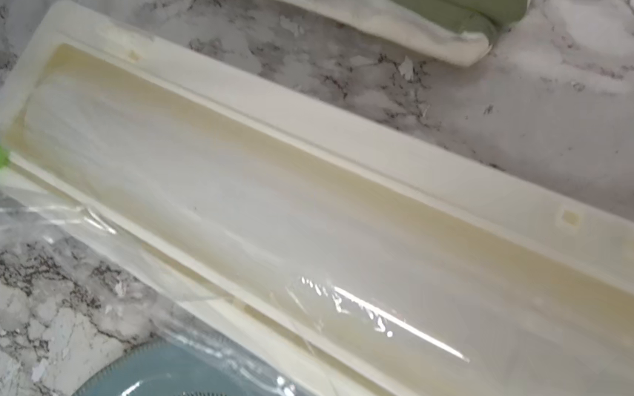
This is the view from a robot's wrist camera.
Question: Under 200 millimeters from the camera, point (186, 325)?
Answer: nope

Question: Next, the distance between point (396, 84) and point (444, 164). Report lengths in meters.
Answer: 0.113 meters or so.

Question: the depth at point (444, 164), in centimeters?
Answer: Depth: 17.4 centimeters.

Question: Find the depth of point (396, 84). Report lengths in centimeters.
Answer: 27.7 centimeters from the camera.

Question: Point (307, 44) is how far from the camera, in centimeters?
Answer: Looks like 30.8 centimeters.

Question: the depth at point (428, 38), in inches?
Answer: It's about 10.3 inches away.

